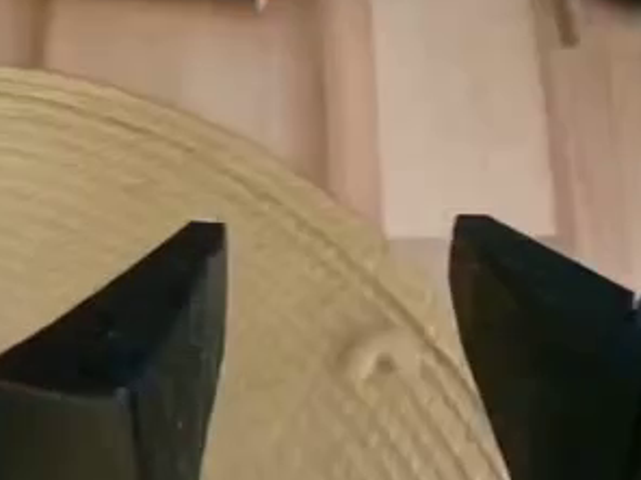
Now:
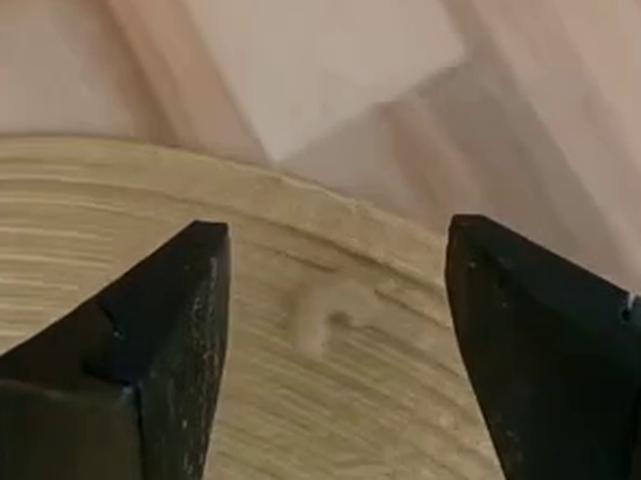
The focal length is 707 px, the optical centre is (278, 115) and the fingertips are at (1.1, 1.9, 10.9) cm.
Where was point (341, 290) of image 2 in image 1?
[396, 344]
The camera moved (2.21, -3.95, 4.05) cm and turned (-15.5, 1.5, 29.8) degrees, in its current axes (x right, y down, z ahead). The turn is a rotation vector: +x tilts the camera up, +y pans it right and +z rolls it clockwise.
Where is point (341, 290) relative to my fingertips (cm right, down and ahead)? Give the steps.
In image 1: (396, 344)
Lens distortion: small
Without the rotation = (396, 344) rotated by (15.5, -1.5, -29.8) degrees = (420, 73)
Disparity in y = 73 - 290 = -217 px
Pixels from centre = 73 - 115 = -42 px
Depth = (focal length × move down - pixels from centre × move ahead) / disparity = (707 × (-3.95) - (-42) × 4.05) / (-217) = (-2792.65 - (-170.1)) / (-217) = -2622.55 / (-217) = 12.1 cm
Right of the camera = (x - centre x) × depth / focal length = (341 - 278) × 12.1 / 707 = 1.1 cm
Down from the camera = (y - centre y) × depth / focal length = (290 - 115) × 12.1 / 707 = 3.0 cm
From the fingertips = (right, down, depth) - fingertips = (1.1, 3.0, 12.1) - (1.1, 1.9, 10.9) = (0.0, 1.1, 1.2) cm
Between the fingers? maybe
